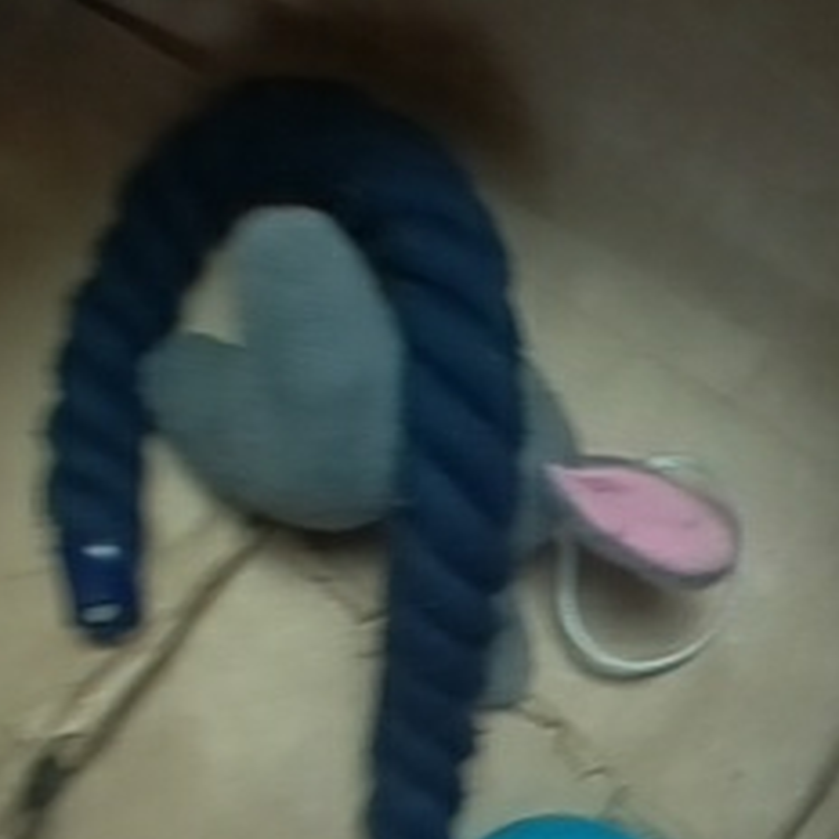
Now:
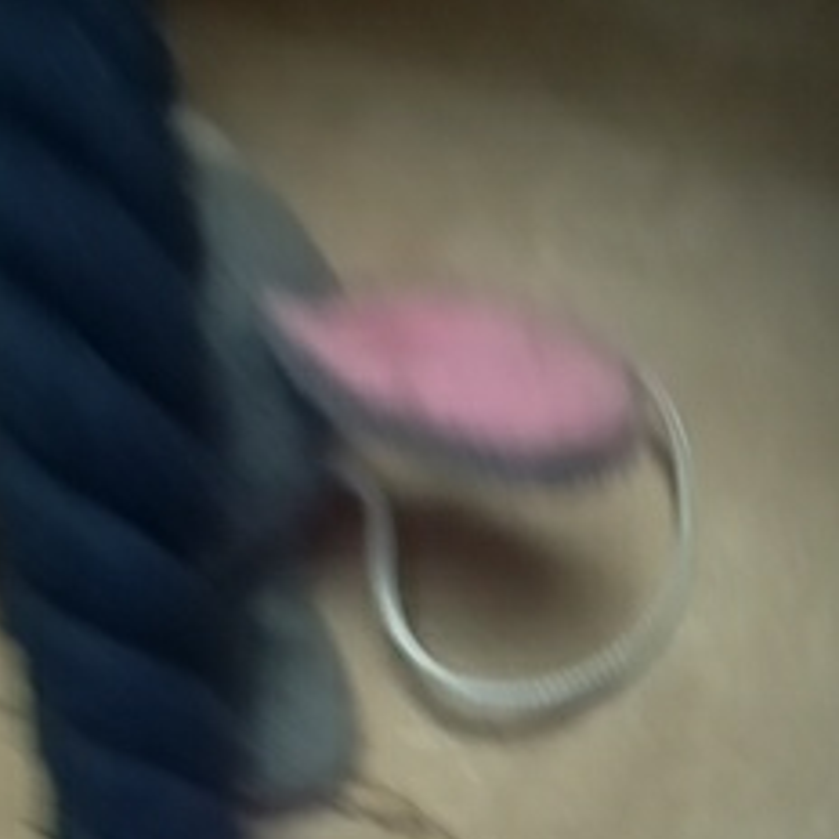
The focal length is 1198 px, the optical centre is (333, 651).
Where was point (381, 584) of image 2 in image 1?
[563, 593]
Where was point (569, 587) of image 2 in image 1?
[667, 603]
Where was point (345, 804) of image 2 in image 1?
[518, 709]
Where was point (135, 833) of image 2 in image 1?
[430, 727]
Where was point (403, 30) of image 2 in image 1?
[612, 225]
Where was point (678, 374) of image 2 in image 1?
[748, 480]
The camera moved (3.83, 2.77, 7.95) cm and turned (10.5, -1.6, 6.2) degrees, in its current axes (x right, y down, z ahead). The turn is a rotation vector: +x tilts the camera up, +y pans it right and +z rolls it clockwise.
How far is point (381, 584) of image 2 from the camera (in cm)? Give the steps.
In image 1: (563, 593)
Lens distortion: small
Corrected for the turn = (563, 593) rotated by (-10.5, 1.6, -6.2) degrees = (604, 787)
Shift in x = 604 - 381 = 223 px
Pixels from centre = 604 - 333 = 271 px
Depth = (focal length × move right - pixels from centre × move ahead) / shift = (1198 × 3.83 - 271 × 7.95) / 223 = (4588.34 - 2154.45) / 223 = 2433.89 / 223 = 10.9 cm
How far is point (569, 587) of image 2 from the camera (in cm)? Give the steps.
In image 1: (667, 603)
Lens distortion: small
Corrected for the turn = (667, 603) rotated by (-10.5, 1.6, -6.2) degrees = (710, 785)
Shift in y = 785 - 587 = 198 px
Pixels from centre = 785 - 651 = 134 px
Depth = (focal length × move down - pixels from centre × move ahead) / shift = (1198 × 2.77 - 134 × 7.95) / 198 = (3318.46 - 1065.3) / 198 = 2253.16 / 198 = 11.4 cm
